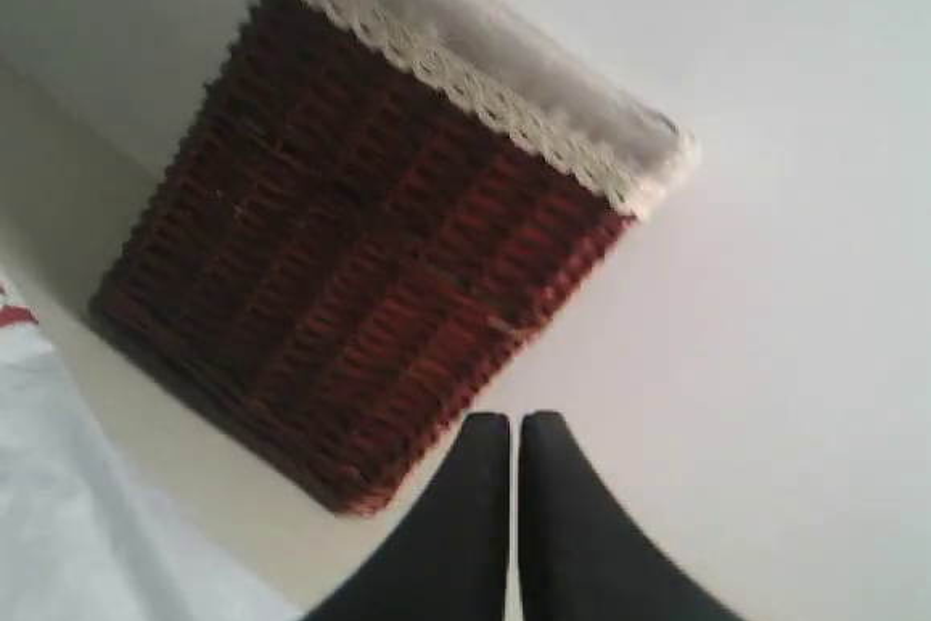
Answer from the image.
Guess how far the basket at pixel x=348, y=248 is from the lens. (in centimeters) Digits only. 52.8
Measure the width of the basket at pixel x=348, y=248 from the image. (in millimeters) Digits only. 261
